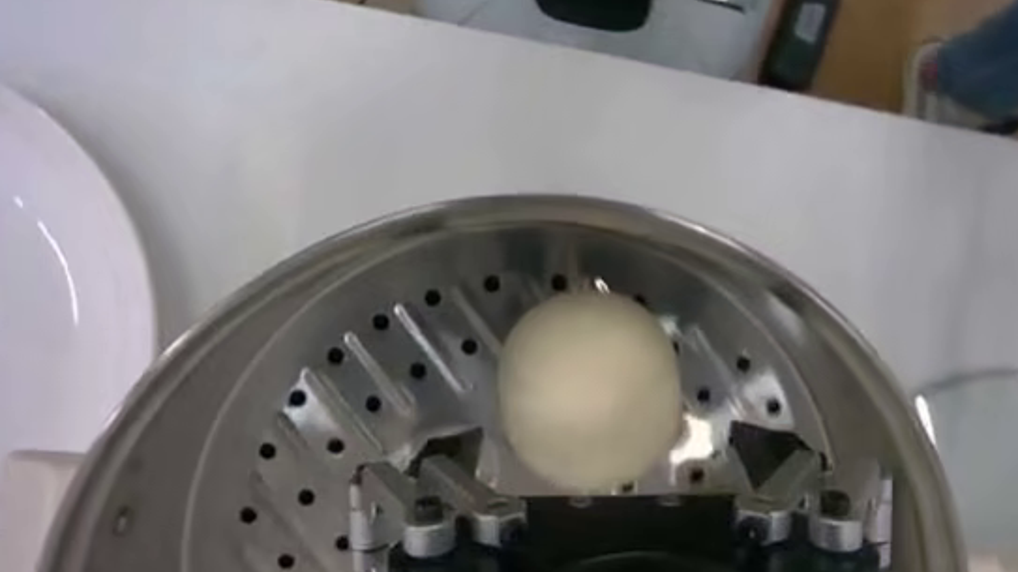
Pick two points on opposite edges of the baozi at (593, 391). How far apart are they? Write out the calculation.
Physical size ≈ 6.9 cm
Edge pixels: (497, 391), (681, 391)
Apparent size = 681 - 497 = 184 px
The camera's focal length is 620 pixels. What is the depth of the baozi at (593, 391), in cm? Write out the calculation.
Depth = focal length * physical size / apparent size = 620 * 6.9 / 184 = 23.2 cm
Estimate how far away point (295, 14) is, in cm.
37.9
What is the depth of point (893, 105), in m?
1.200
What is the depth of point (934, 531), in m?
0.213
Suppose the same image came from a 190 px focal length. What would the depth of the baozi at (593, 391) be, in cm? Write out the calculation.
Depth = focal length * physical size / apparent size = 190 * 6.9 / 184 = 7.1 cm
